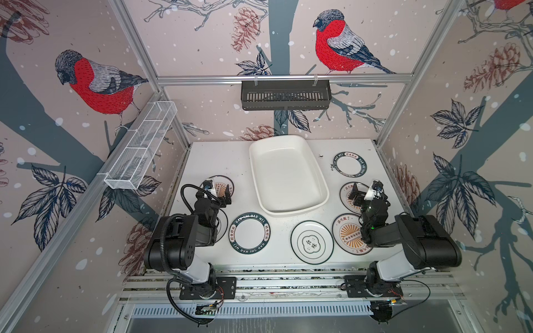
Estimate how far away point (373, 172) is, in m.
1.099
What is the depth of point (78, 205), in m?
0.571
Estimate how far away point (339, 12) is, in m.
0.779
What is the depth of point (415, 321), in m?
0.695
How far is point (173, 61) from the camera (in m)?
0.901
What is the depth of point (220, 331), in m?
0.672
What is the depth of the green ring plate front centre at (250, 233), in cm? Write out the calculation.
Real size ≈ 17.5 cm
Opposite edges: (231, 243), (268, 223)
Size in pixels = √((268 − 231)² + (243 − 223)²) = 42 px
Focal length ≈ 200 px
Distance = focal length × real size ÷ size in pixels = 200 × 17.5 ÷ 42 = 83.3 cm
